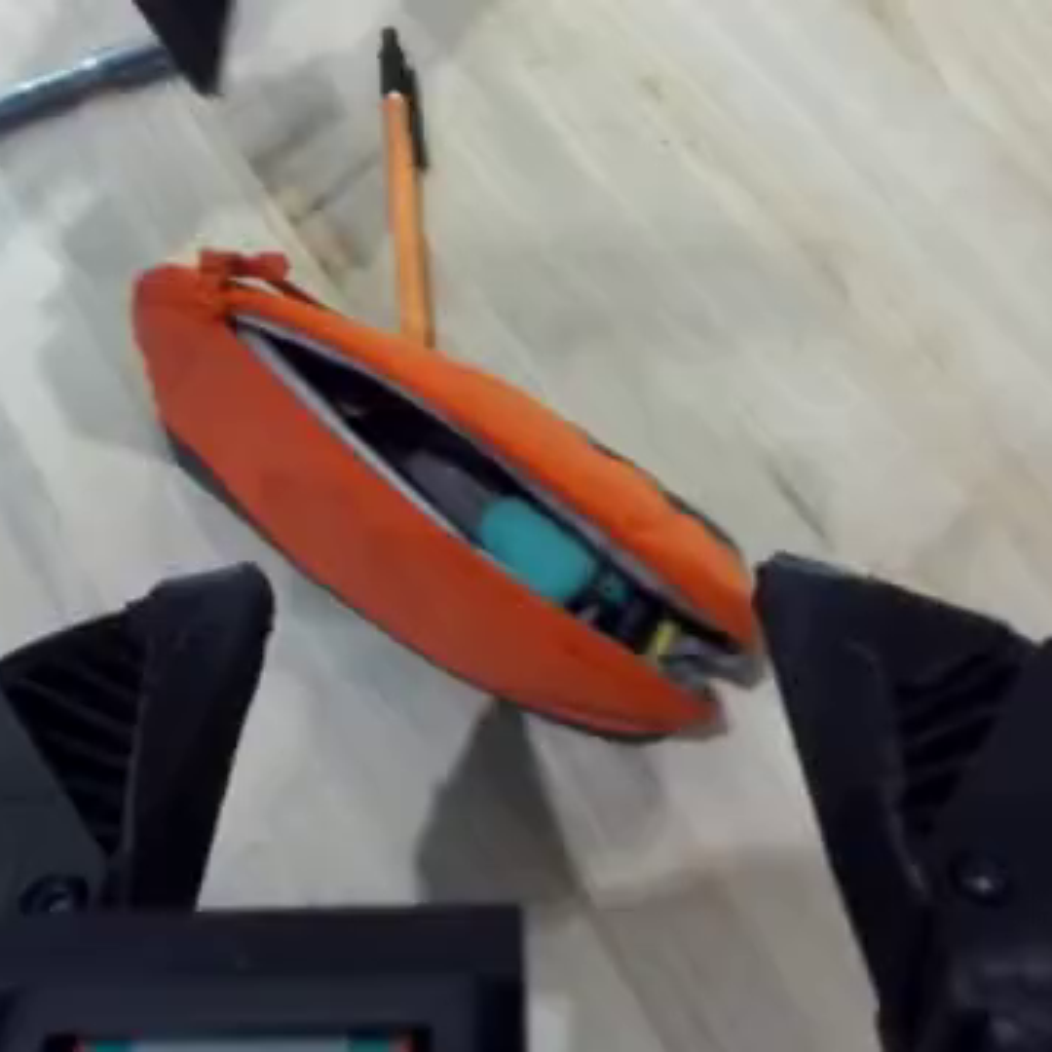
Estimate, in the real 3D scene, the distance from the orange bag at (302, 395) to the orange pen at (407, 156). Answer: 15.7 cm
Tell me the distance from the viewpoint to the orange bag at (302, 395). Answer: 30.3 cm
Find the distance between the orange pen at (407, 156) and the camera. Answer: 41.8 cm
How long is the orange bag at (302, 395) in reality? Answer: 21.9 cm
